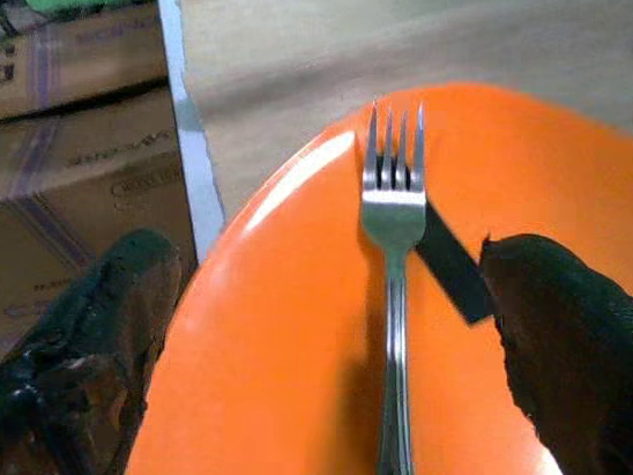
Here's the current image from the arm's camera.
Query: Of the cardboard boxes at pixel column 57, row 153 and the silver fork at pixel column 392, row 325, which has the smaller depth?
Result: The silver fork
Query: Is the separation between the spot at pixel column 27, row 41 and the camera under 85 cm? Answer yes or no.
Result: Yes
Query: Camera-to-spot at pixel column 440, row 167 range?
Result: Approx. 18.9 cm
